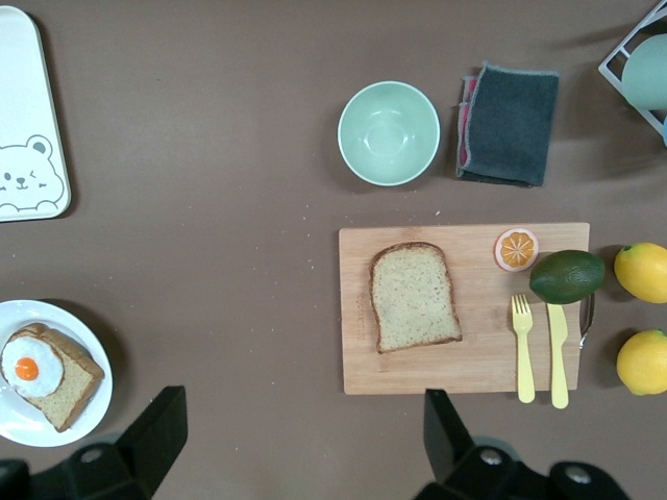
Is the 10 centimeters opening of the gripper wide enough for the orange slice at pixel column 517, row 249?
A) No
B) Yes
B) Yes
From the orange slice at pixel column 517, row 249, is the egg slice at pixel column 33, row 369 down or up in the frame?
A) up
B) down
B) down
In the wrist camera image, does the egg slice at pixel column 33, row 369 need to be moved right or left to be at the wooden cutting board at pixel column 477, row 364?
A) right
B) left
A) right
Which way, left or right, should the egg slice at pixel column 33, row 369 be dragged across the image to reach the green fruit at pixel column 566, row 276?
A) right
B) left
A) right
For a robot that picked up the knife at pixel column 557, row 317, which way would it carry it to reach the egg slice at pixel column 33, row 369, left or right in the frame?
A) left
B) right
A) left
Does the orange slice at pixel column 517, row 249 have to move left or right to be centred horizontally in the picture?
A) left
B) right
A) left
